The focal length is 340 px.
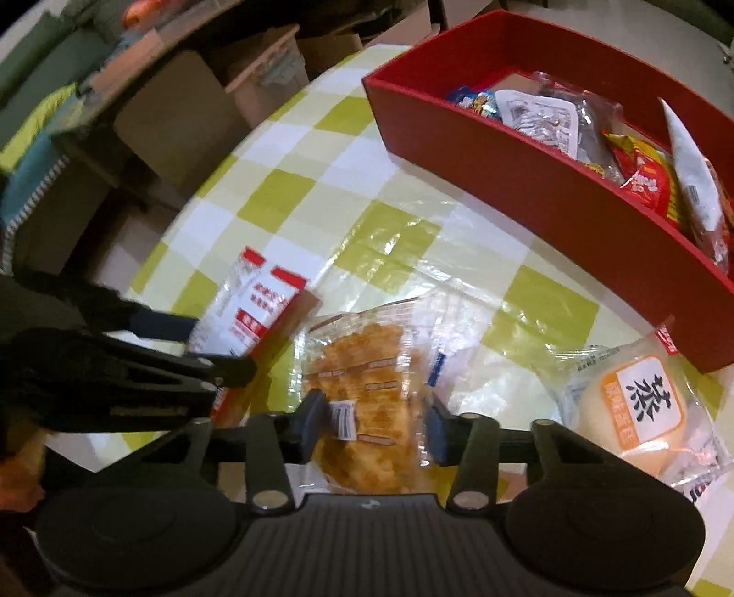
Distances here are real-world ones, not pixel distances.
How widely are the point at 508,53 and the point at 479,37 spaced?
0.051 m

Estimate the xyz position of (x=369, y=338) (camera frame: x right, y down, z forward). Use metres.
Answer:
(0.000, 0.007, 0.138)

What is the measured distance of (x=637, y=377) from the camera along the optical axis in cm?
11.0

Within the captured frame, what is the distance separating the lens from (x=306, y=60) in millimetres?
490

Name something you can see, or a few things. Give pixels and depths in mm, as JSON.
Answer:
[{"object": "steamed bun packet", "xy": [642, 404], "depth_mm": 103}, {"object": "long red box", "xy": [505, 184], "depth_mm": 175}]

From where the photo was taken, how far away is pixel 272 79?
355mm

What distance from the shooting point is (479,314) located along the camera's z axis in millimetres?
184

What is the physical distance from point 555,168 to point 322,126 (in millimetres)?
224

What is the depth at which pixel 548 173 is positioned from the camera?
0.140 meters

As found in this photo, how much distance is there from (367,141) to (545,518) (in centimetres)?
28.0

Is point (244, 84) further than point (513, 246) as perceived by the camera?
Yes

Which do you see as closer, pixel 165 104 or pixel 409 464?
pixel 409 464

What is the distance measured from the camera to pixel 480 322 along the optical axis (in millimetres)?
183

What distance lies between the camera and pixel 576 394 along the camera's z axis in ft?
0.455

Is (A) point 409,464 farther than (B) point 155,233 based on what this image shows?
No

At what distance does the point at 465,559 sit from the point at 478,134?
183 mm

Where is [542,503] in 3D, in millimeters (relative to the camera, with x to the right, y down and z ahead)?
(32, 34, 51)

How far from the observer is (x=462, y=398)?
174mm
